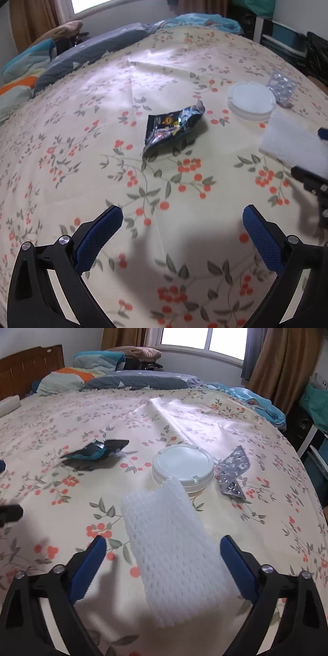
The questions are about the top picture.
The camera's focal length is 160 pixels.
[request] Figure out the depth difference between pixel (126, 90) and the closer pixel (193, 175)
Use centimetres.
[reply] approximately 13.2 cm
[request] Need depth of the floral cream bedspread at (82, 141) from the camera. Use centimetres.
[reply] approximately 24.6 cm
[request] Guess how far pixel (292, 78) is from the lens. Use centimetres.
[reply] approximately 28.2 cm
[request] How far off is the floral cream bedspread at (82, 141) from pixel (260, 258)? Use centimetres.
[reply] approximately 29.9 cm
[request] Kindly provide the distance between pixel (193, 175) and pixel (100, 57). Use centimetres.
[reply] approximately 65.0 cm
[request] Quick one: pixel (260, 258) or pixel (159, 177), which is farther out from the camera?
[reply] pixel (159, 177)
